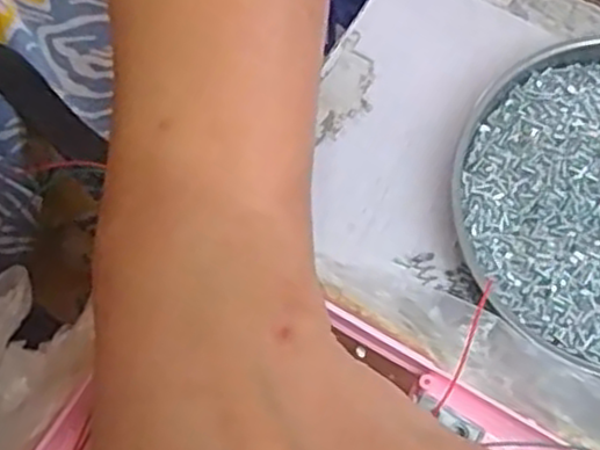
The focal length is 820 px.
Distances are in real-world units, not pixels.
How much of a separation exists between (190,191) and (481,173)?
140 millimetres

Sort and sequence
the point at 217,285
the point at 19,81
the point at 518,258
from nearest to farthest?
the point at 217,285 < the point at 518,258 < the point at 19,81

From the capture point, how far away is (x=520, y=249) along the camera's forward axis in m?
0.299

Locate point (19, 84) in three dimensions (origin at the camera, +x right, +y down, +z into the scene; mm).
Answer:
(-123, -63, 381)

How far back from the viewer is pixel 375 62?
34.8cm

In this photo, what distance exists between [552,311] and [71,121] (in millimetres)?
235

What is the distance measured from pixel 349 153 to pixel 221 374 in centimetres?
15.7

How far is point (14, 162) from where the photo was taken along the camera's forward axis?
39.8 cm

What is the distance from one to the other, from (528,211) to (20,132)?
0.795 ft

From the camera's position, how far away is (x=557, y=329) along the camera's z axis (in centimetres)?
28.3

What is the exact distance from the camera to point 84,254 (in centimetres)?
43.6

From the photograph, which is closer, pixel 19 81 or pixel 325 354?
pixel 325 354

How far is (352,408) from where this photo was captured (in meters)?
0.200

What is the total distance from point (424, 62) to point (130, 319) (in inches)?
7.69

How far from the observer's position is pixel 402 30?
1.156 feet

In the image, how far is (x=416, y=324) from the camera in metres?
0.275

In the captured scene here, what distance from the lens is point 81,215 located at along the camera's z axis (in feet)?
1.400

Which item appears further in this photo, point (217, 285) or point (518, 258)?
point (518, 258)

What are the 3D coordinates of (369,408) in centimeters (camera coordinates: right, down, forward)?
(1.7, 4.6, 20.2)

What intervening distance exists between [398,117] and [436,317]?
0.097 metres

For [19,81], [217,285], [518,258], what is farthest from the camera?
[19,81]

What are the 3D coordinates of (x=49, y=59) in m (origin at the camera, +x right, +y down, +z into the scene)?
(-0.122, -0.081, 0.421)
